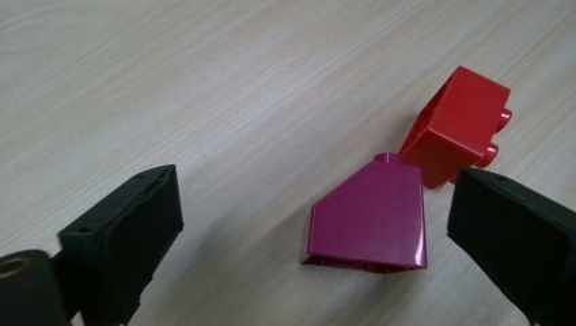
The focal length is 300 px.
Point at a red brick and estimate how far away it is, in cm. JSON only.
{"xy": [457, 128], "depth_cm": 9.3}
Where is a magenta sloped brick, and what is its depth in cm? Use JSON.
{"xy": [370, 216], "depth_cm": 8.3}
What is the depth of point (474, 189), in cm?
7.8
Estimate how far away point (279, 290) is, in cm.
10.3
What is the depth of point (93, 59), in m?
0.140
